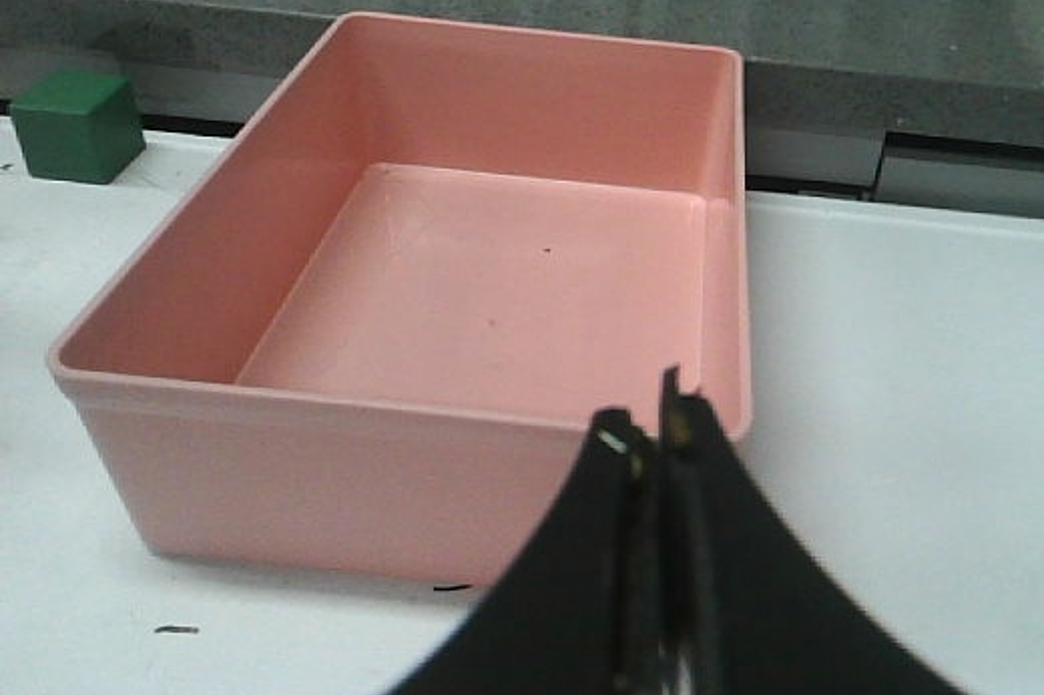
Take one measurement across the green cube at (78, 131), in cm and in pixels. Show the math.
Physical size: about 7.1 cm
Edges: (63, 70), (90, 181)
Size in pixels = sqrt((90 - 63)^2 + (181 - 70)^2) = 114 px
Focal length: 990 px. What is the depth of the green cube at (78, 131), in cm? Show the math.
Distance from the camera = focal length * physical size / size in pixels = 990 * 7.1 / 114 = 61.7 cm
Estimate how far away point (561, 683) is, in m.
0.064
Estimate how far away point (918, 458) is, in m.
0.460
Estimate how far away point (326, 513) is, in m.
0.364
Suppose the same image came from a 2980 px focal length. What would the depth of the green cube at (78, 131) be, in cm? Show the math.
Distance from the camera = focal length * physical size / size in pixels = 2980 * 7.1 / 114 = 185.6 cm
